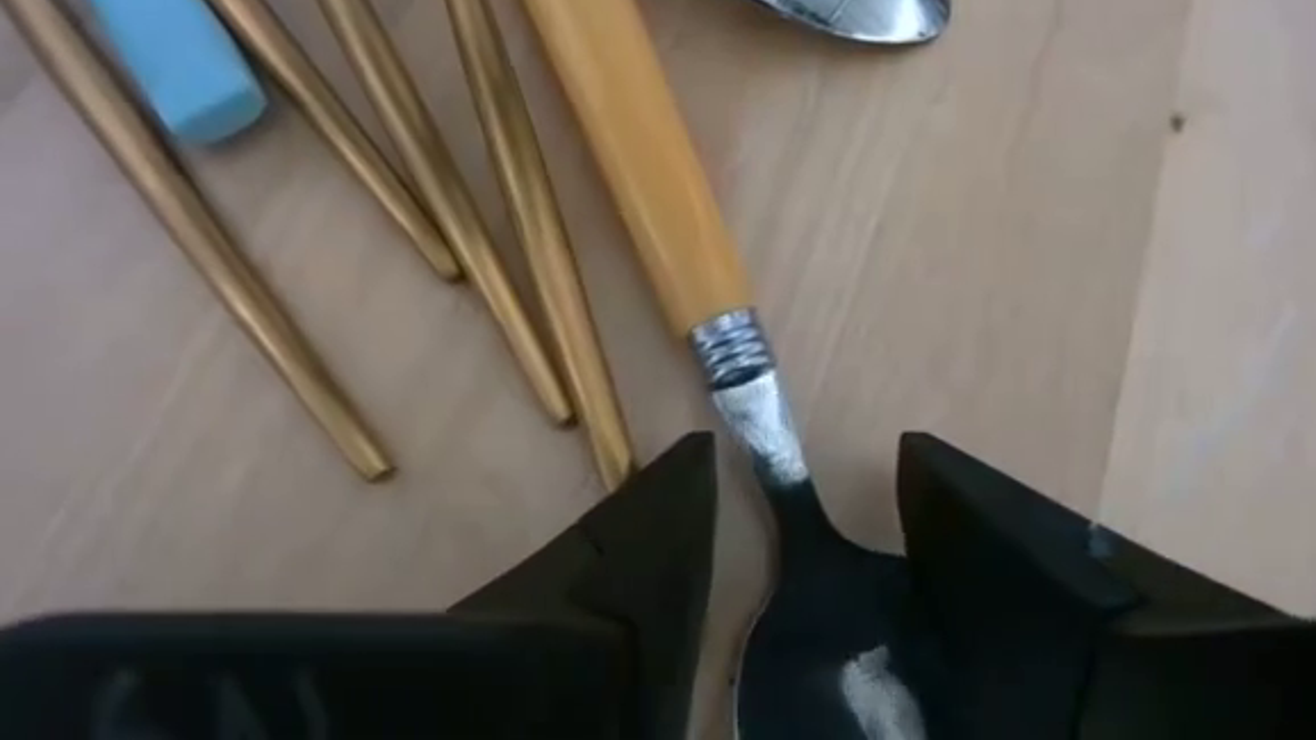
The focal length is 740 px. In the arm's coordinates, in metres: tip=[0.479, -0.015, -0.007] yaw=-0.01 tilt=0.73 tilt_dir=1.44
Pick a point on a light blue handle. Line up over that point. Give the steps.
Light blue handle: at (185, 64)
Where the gripper would land: (805, 457)
Gap right in the image ≈ -0.093 m
Gap up in the image ≈ 0.051 m
Image right, in the arm's axes = (cos(yaw), sin(yaw)) = (cos(-0.01), sin(-0.01)) = (1.000, -0.010)
Image up, in the arm's axes = (-sin(yaw), cos(yaw)) = (0.010, 1.000)
Move = gap right × image right + gap up × image up = -0.093 × (1.000, -0.010) + 0.051 × (0.010, 1.000) = (-0.092, 0.052) m
Goal = tip + move = (0.479, -0.015) + (-0.092, 0.052) = (0.387, 0.037) m
Length of the move = √((-0.092)² + 0.052²) = 0.106 m
Already lined up (within 0.02 m)? 0.106 ≥ 0.02, so no
